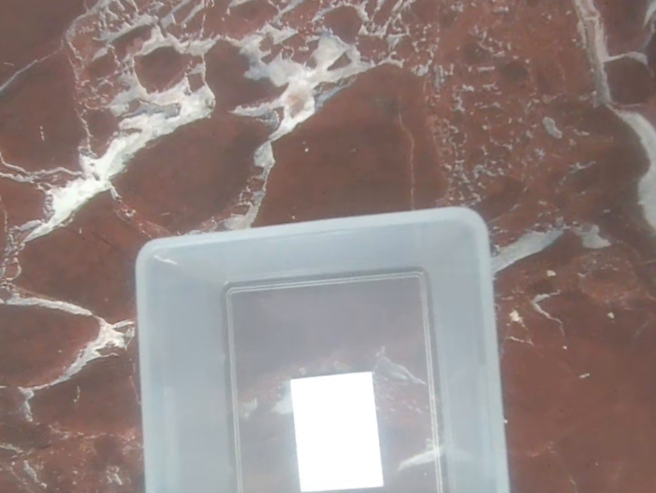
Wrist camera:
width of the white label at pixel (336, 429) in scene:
36 mm
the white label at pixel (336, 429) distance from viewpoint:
226 mm
